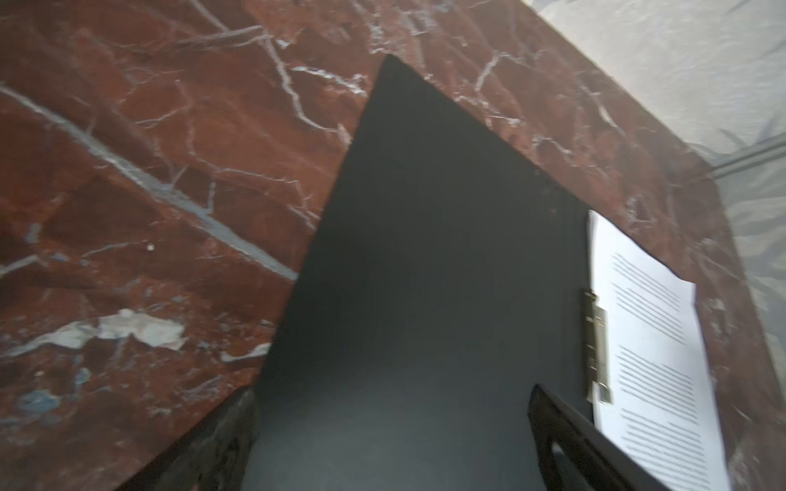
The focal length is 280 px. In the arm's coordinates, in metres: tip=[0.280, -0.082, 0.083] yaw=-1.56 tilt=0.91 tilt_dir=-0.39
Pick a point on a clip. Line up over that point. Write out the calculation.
Clip: pixel (595, 339)
Spot straight below the gripper: (332, 383)
Gap right in the image ≈ 0.245 m
Gap up in the image ≈ 0.023 m
Image right, in the arm's axes = (cos(yaw), sin(yaw)) = (cos(-1.56), sin(-1.56)) = (0.011, -1.000)
Image up, in the arm's axes = (-sin(yaw), cos(yaw)) = (1.000, 0.011)
Move = gap right · image right + gap up · image up = 0.245 · (0.011, -1.000) + 0.023 · (1.000, 0.011) = (0.026, -0.245) m
Goal = tip + move = (0.280, -0.082) + (0.026, -0.245) = (0.306, -0.327) m
Length of the move = √(0.026² + (-0.245)²) = 0.246 m
Lined up already (within 0.02 m)? 0.246 ≥ 0.02, so no
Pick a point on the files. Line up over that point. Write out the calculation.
Files: pixel (655, 339)
Spot straight below the gripper: (332, 383)
Gap right in the image ≈ 0.371 m
Gap up in the image ≈ 0.025 m
Image right, in the arm's axes = (cos(yaw), sin(yaw)) = (cos(-1.56), sin(-1.56)) = (0.011, -1.000)
Image up, in the arm's axes = (-sin(yaw), cos(yaw)) = (1.000, 0.011)
Move = gap right · image right + gap up · image up = 0.371 · (0.011, -1.000) + 0.025 · (1.000, 0.011) = (0.029, -0.371) m
Goal = tip + move = (0.280, -0.082) + (0.029, -0.371) = (0.309, -0.453) m
Length of the move = √(0.029² + (-0.371)²) = 0.372 m
Lined up already (within 0.02 m)? 0.372 ≥ 0.02, so no
